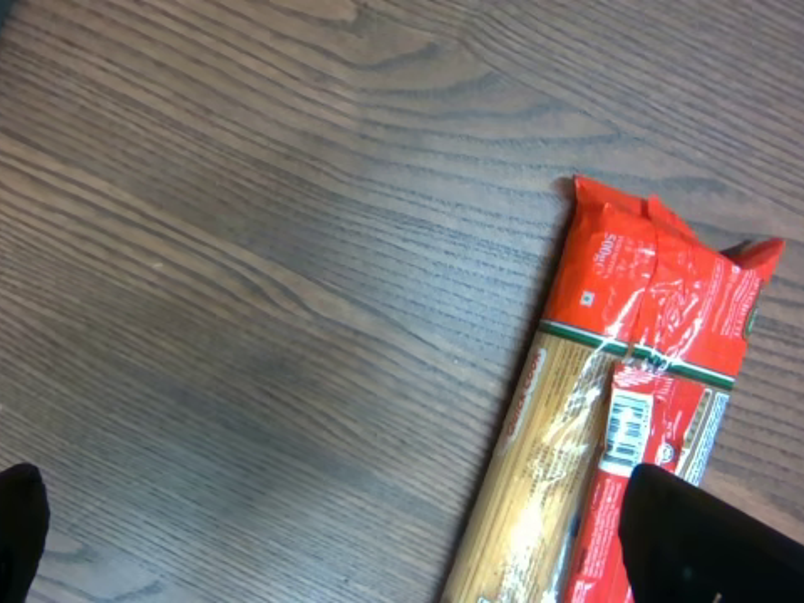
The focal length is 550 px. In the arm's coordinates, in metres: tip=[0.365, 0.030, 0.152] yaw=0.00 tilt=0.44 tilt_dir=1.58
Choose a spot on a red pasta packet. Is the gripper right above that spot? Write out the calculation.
Red pasta packet: pixel (685, 332)
Spot straight below the gripper: (325, 368)
Offset right in the picture ≈ 0.143 m
Offset up in the picture ≈ 0.021 m
Picture right, in the arm's axes = (cos(yaw), sin(yaw)) = (cos(0.00), sin(0.00)) = (1.000, 0.000)
Picture up, in the arm's axes = (-sin(yaw), cos(yaw)) = (0.000, 1.000)
Move = offset right * picture right + offset up * picture up = 0.143 * (1.000, 0.000) + 0.021 * (0.000, 1.000) = (0.143, 0.021) m
Target = tip + move = (0.365, 0.030) + (0.143, 0.021) = (0.508, 0.051) m
Distance to move = sqrt(0.143^2 + 0.021^2) = 0.145 m
Lined up (within 0.02 m)? 0.145 >= 0.02, so no
